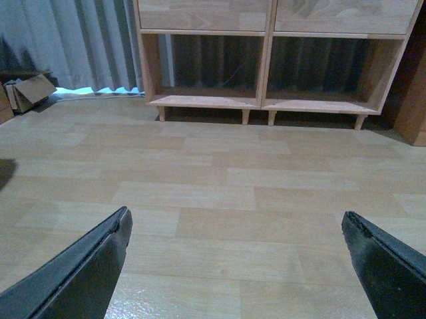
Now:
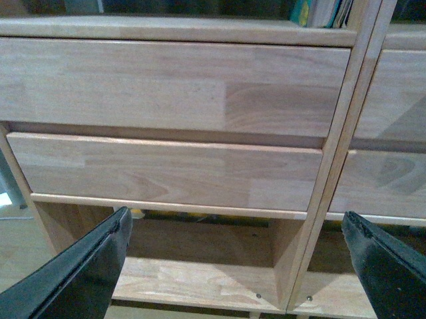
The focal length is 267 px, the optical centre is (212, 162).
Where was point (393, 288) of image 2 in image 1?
on the gripper
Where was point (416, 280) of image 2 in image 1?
on the gripper
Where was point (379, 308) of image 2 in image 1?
on the gripper
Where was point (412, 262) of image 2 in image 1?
on the gripper
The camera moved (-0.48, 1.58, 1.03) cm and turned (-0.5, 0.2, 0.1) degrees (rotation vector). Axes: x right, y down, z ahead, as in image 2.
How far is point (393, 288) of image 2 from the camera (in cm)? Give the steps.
In image 1: it moves with the camera, so can't triangulate
Depth: about 7.7 cm
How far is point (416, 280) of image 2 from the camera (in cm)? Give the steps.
In image 1: it moves with the camera, so can't triangulate
Depth: about 7.0 cm
